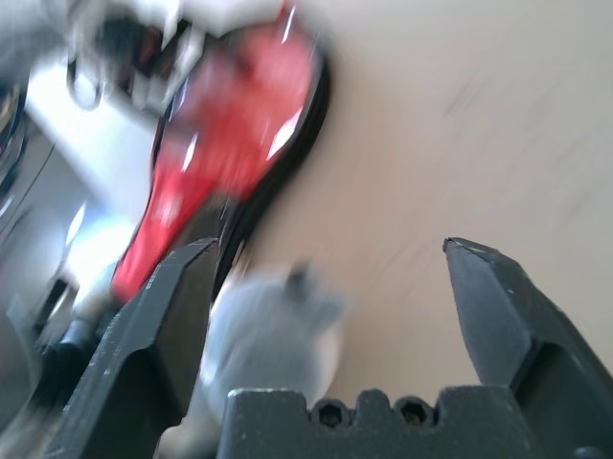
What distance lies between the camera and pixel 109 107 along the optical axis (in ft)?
1.455

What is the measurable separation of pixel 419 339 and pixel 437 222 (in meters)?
0.064

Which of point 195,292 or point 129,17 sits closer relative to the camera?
point 195,292

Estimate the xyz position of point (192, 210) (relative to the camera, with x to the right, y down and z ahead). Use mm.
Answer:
(-81, -13, 281)

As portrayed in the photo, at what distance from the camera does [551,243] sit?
179mm

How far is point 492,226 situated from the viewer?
0.194m

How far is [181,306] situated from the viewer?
0.290ft

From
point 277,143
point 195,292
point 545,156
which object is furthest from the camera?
point 277,143

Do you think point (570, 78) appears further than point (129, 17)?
No

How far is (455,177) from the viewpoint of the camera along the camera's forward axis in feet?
0.696

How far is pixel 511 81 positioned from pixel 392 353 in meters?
0.167

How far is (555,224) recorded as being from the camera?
180 mm

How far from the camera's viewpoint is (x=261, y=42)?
0.327 metres

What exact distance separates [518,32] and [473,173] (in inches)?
3.62

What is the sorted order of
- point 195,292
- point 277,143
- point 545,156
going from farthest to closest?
point 277,143, point 545,156, point 195,292

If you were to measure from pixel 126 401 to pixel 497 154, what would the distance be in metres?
0.207

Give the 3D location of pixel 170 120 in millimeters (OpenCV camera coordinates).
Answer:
(-118, -98, 339)

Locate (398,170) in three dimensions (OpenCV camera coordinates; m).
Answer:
(0.059, -0.036, 0.231)

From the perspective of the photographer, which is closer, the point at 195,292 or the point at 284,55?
the point at 195,292

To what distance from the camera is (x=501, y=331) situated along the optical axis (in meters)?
0.085

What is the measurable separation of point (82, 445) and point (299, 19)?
33.5cm

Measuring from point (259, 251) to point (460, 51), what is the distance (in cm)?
18.4

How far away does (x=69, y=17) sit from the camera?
0.993 ft
